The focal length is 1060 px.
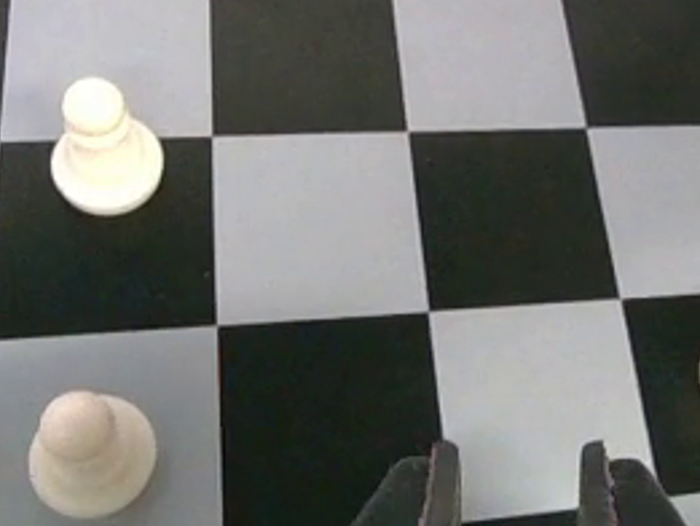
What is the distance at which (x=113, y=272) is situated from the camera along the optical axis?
16.2cm

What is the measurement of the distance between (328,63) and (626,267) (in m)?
0.060

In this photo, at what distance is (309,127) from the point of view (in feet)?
0.569

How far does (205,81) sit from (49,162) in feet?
0.088

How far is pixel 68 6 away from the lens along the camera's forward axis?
178 mm

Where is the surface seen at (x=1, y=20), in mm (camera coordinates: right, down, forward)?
(-56, -39, 176)

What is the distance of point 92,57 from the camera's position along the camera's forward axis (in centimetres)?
17.5

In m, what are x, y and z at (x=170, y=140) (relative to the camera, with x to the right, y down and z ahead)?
(-0.028, -0.019, 0.171)

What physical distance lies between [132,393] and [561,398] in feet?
0.204

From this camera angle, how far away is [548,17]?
187 millimetres

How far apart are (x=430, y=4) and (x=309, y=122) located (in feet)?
0.108

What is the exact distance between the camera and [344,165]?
17.2cm

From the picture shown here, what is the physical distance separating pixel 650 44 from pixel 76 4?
10.0cm

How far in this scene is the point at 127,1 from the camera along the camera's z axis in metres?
0.180

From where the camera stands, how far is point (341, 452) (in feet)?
0.508

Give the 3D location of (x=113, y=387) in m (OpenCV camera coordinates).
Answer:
(-0.032, 0.017, 0.156)

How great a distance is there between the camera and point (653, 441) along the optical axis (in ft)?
0.521

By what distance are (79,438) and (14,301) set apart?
36 millimetres
